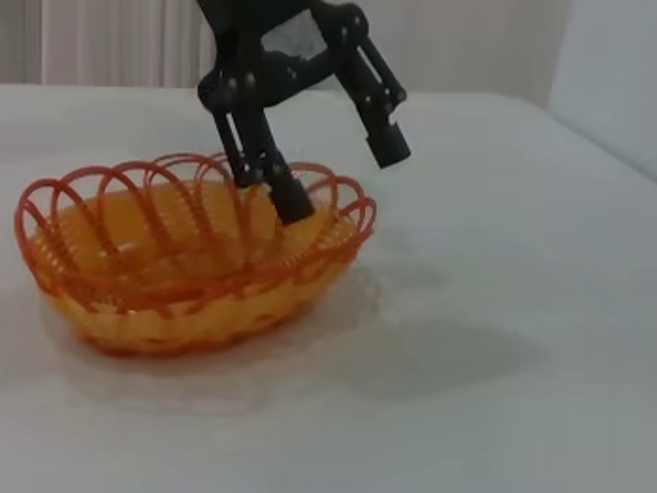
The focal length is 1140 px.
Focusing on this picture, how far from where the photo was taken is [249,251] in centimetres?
56.5

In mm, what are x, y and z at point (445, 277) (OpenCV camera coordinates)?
(61, 16, 596)

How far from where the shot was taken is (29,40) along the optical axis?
210.6cm

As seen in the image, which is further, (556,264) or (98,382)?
(556,264)

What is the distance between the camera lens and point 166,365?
0.476m

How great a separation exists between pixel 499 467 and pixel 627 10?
19.06 inches

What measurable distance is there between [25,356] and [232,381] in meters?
0.087

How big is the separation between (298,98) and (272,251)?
32.7 cm

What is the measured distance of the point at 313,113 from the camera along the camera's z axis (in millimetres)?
837

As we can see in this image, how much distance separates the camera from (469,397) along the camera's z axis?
482mm

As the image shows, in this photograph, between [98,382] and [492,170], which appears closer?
[98,382]

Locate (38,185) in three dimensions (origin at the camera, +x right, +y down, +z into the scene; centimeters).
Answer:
(-13.4, -2.8, 52.6)

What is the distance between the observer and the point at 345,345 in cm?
51.2

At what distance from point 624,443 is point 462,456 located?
0.072 meters

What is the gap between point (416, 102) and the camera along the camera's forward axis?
0.896 metres

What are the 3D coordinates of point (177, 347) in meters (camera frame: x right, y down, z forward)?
(-0.064, 0.043, 0.481)

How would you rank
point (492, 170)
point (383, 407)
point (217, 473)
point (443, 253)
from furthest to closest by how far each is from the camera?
point (492, 170) → point (443, 253) → point (383, 407) → point (217, 473)

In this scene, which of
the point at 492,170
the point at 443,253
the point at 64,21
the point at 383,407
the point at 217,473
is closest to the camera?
the point at 217,473

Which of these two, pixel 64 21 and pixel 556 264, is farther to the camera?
pixel 64 21

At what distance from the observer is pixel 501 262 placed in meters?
0.621

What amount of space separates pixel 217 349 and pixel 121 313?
0.055 meters

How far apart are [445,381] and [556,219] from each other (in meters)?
0.230

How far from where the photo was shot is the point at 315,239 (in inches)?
21.75
